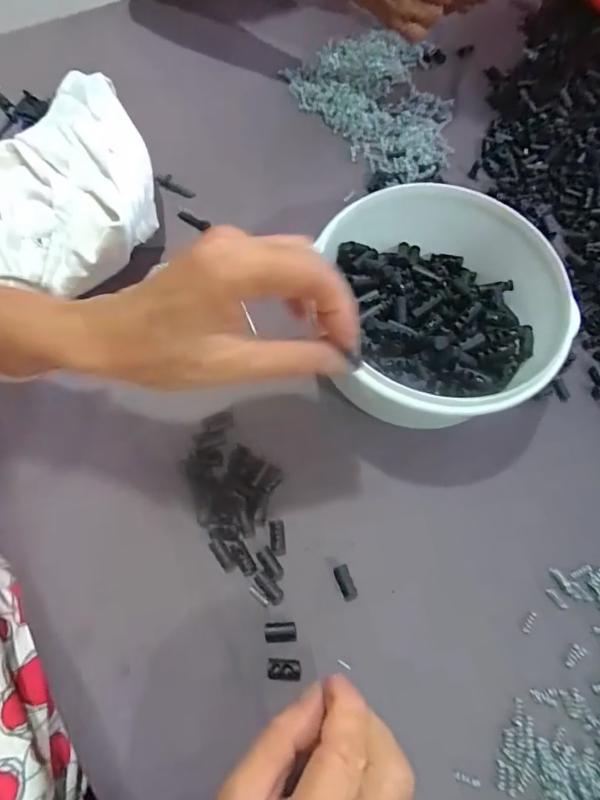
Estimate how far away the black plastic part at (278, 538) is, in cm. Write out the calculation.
Edges: (276, 520), (278, 556)
True span: about 2.3 cm
Span in pixels = sqrt((278 - 276)^2 + (556 - 520)^2) = 36 px
Focal length: about 450 px
Depth = focal length * true span / span in pixels = 450 * 2.3 / 36 = 28.8 cm
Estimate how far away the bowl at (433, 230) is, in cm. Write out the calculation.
Edges: (318, 251), (556, 251)
True span: about 16.4 cm
Span in pixels = 556 - 318 = 238 px
Depth = focal length * true span / span in pixels = 450 * 16.4 / 238 = 31.0 cm
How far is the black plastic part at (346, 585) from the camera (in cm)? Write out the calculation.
Edges: (338, 565), (352, 600)
True span: about 2.4 cm
Span in pixels = sqrt((352 - 338)^2 + (600 - 565)^2) = 38 px
Depth = focal length * true span / span in pixels = 450 * 2.4 / 38 = 28.4 cm
